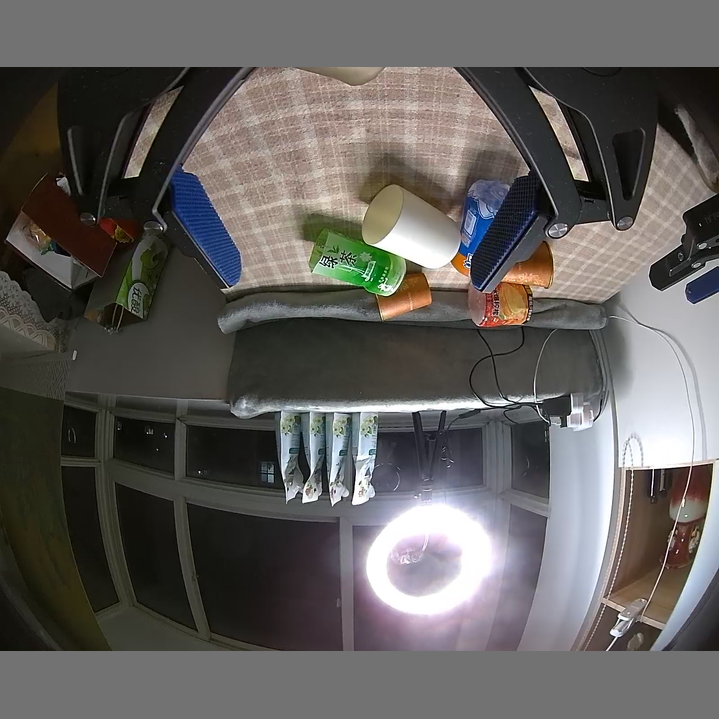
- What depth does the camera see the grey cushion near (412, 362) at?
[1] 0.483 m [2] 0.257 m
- 1
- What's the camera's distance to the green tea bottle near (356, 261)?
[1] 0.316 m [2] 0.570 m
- 1
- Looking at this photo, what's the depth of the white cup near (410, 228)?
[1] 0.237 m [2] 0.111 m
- 1
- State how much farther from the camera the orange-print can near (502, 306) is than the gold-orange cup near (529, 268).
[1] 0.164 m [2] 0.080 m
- 2
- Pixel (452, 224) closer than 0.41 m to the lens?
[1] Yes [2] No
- 1
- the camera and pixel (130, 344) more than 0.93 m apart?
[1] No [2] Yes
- 1
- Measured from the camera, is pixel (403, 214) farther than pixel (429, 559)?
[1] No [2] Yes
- 1
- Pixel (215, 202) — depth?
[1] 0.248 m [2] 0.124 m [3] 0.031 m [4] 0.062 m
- 1
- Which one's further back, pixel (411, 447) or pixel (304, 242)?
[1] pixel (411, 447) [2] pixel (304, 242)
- 1
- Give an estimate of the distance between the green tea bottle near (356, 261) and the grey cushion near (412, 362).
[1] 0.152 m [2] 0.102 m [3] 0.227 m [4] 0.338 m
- 3
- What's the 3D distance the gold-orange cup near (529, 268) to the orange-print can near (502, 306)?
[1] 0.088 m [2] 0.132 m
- 1
